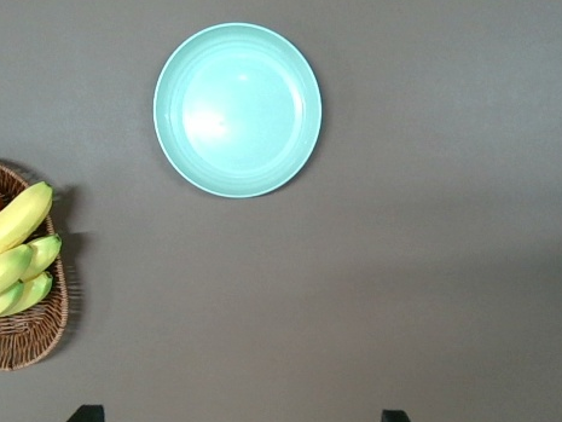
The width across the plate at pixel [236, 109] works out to 19.9 centimetres.
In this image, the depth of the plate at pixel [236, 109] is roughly 57.0 centimetres.
